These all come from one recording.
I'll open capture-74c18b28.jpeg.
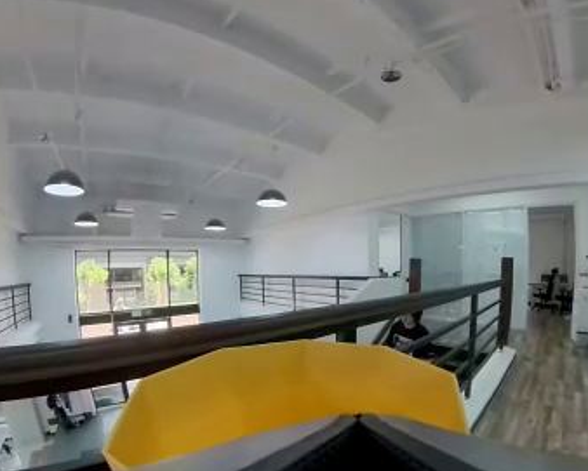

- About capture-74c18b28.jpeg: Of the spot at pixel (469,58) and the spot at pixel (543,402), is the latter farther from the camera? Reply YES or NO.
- NO.
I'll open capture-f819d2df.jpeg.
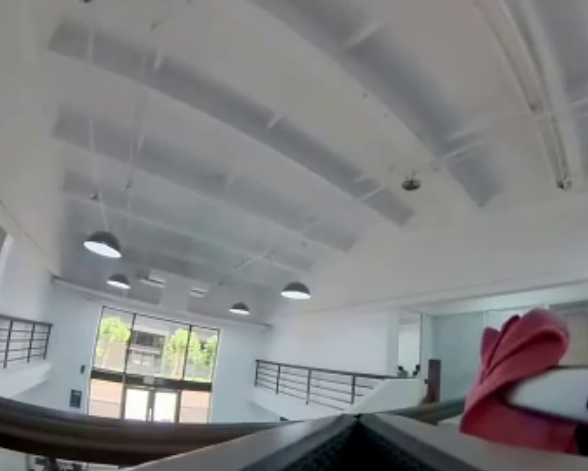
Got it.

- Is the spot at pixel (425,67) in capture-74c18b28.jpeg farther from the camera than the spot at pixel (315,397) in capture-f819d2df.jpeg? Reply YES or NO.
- NO.
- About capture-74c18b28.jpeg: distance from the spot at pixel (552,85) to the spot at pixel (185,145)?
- 5.26 m.
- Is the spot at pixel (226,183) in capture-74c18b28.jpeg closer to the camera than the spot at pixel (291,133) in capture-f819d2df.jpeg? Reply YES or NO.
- NO.
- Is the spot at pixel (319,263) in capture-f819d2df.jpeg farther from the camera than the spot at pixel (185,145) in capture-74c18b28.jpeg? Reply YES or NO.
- YES.
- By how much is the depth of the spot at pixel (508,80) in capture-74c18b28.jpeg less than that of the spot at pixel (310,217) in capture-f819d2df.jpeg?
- 1.84 m.
